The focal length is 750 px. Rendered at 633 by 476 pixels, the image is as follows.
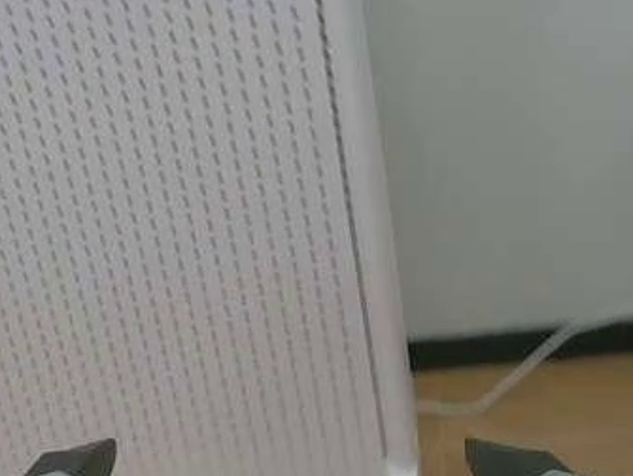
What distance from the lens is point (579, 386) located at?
1.12 m

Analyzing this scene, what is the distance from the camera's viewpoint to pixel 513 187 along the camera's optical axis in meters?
1.16

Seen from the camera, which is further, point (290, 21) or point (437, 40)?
point (437, 40)

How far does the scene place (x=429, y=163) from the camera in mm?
1159

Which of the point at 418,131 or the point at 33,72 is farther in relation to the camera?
the point at 418,131

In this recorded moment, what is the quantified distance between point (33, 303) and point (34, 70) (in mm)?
216

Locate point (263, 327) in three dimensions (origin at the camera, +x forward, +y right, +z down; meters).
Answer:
(0.669, -0.049, 0.082)

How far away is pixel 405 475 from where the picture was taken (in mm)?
709

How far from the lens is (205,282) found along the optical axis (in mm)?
663

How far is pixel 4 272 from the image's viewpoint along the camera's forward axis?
2.235 feet

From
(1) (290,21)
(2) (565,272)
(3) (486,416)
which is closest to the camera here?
(1) (290,21)

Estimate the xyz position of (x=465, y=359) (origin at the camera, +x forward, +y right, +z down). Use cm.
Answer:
(122.4, 24.1, 19.9)

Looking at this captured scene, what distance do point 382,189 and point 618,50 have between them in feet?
1.95

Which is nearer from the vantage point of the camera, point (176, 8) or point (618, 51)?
point (176, 8)

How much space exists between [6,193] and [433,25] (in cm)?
68.5

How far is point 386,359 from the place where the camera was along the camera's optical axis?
0.68 metres

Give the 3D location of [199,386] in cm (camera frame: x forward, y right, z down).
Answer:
(69.2, -11.1, 14.1)

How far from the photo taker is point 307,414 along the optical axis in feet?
2.26

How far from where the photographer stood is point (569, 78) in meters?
1.10

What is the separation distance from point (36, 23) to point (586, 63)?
0.78 m

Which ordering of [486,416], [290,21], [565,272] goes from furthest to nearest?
1. [565,272]
2. [486,416]
3. [290,21]

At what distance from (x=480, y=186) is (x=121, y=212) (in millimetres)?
660

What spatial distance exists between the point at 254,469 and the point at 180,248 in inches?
9.09
